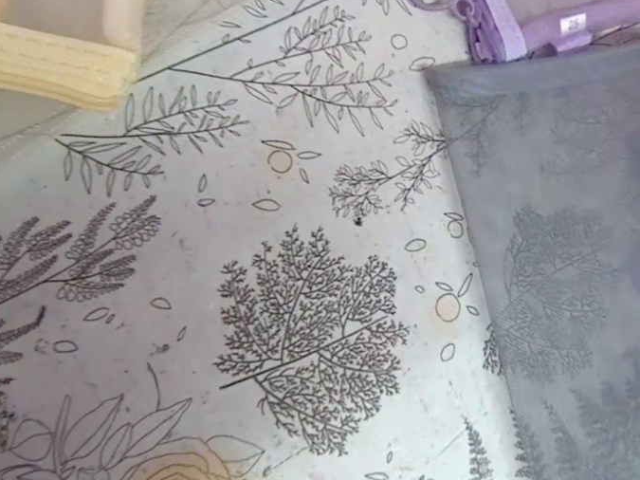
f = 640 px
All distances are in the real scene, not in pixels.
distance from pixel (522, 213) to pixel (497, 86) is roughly 5cm
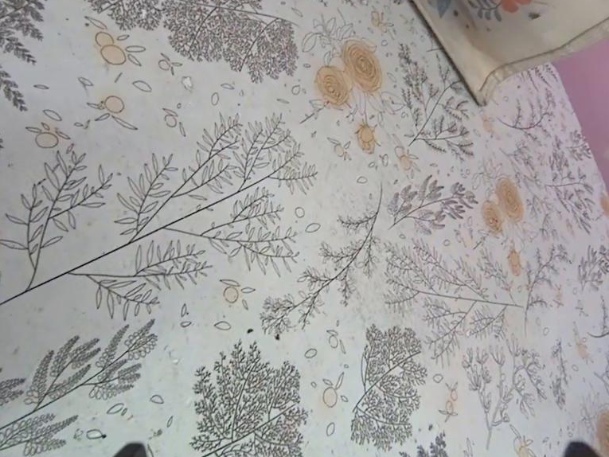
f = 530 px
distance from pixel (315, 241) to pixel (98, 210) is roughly 11cm
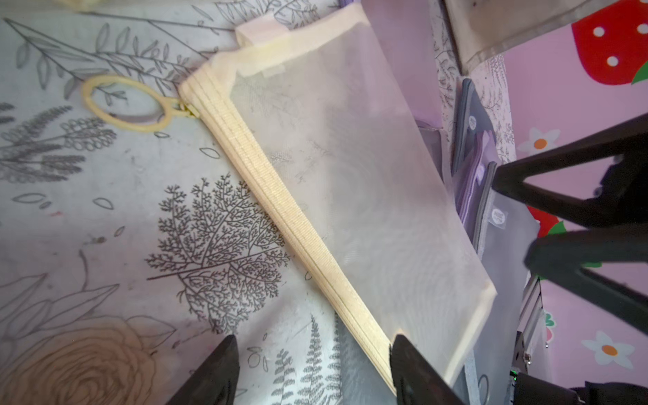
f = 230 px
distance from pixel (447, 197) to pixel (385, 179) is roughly 8cm
